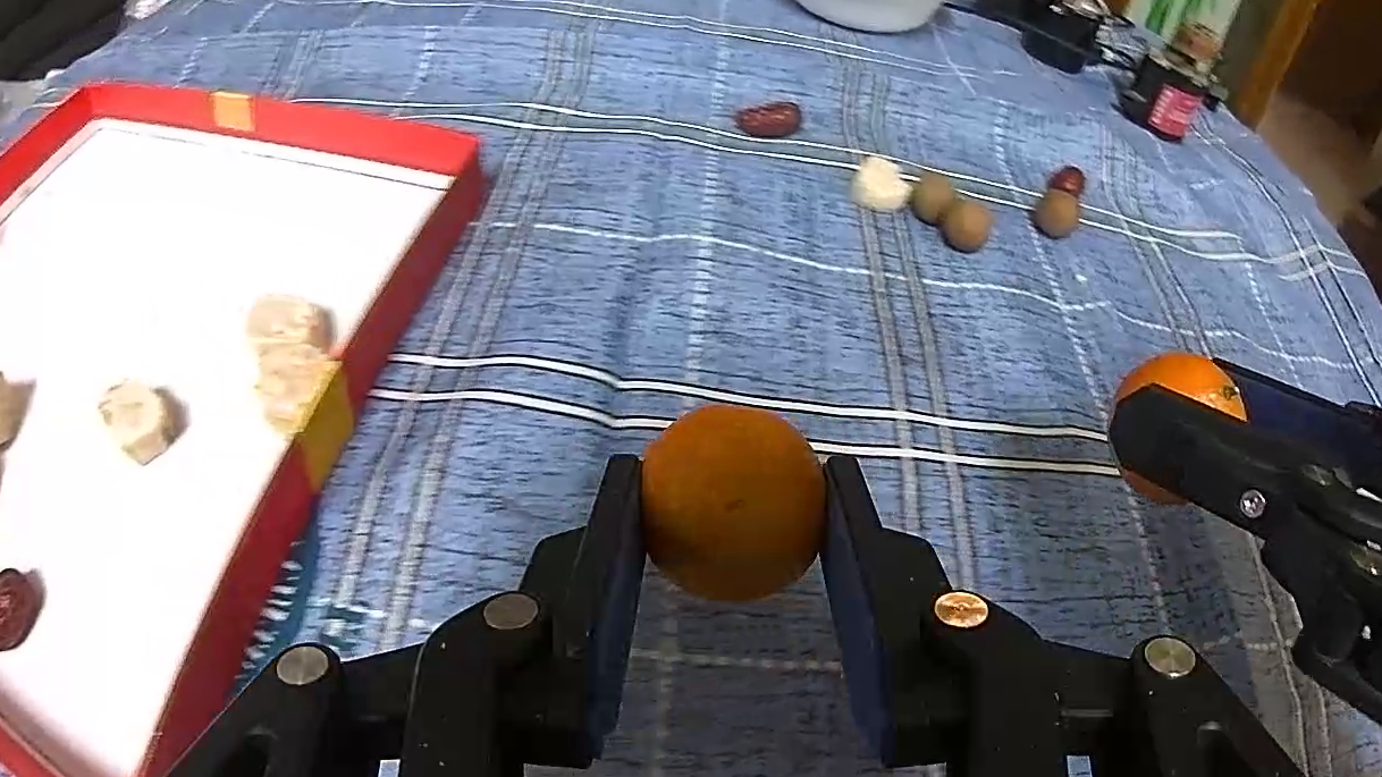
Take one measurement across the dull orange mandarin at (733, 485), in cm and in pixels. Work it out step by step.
Real span ≈ 3.2 cm
Endpoints: (733, 407), (733, 600)
Span in the image = 600 - 407 = 193 px
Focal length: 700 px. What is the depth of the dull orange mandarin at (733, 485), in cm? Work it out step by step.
Depth = focal length × real span / span in the image = 700 × 3.2 / 193 = 11.6 cm
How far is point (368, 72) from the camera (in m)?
0.32
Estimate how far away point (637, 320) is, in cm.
23.4
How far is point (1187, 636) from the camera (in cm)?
16.9
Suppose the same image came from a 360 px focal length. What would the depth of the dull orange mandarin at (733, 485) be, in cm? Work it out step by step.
Depth = focal length × real span / span in the image = 360 × 3.2 / 193 = 6.0 cm
